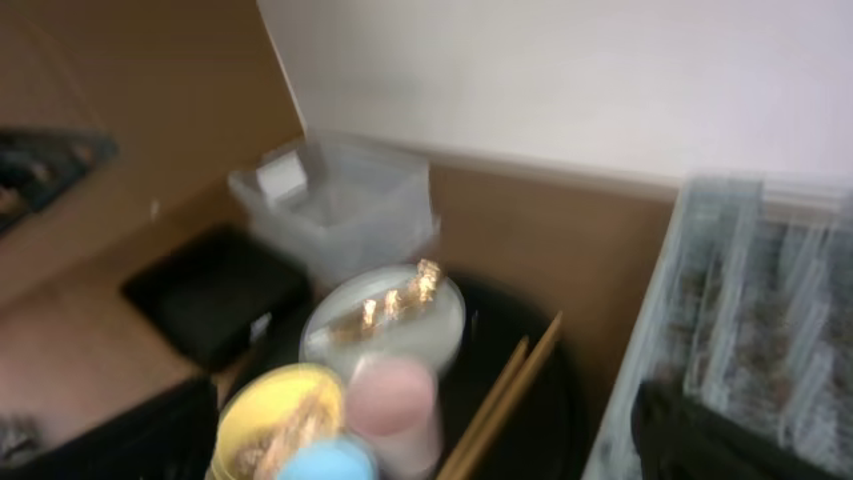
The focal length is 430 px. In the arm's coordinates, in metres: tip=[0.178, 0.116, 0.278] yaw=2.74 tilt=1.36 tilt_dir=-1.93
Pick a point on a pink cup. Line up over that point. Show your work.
Pink cup: pixel (392, 408)
Where the gripper would land: below the image
Offset right in the image ≈ -0.073 m
Offset up in the image ≈ 0.144 m
Image right, in the arm's axes = (cos(yaw), sin(yaw)) = (cos(2.74), sin(2.74)) = (-0.920, 0.391)
Image up, in the arm's axes = (-sin(yaw), cos(yaw)) = (-0.391, -0.920)
Move = offset right × image right + offset up × image up = -0.073 × (-0.920, 0.391) + 0.144 × (-0.391, -0.920) = (0.011, -0.161) m
Goal = tip + move = (0.178, 0.116) + (0.011, -0.161) = (0.189, -0.045) m
Length of the move = √(0.011² + (-0.161)²) = 0.161 m
Lined up already (within 0.02 m)? 0.161 ≥ 0.02, so no
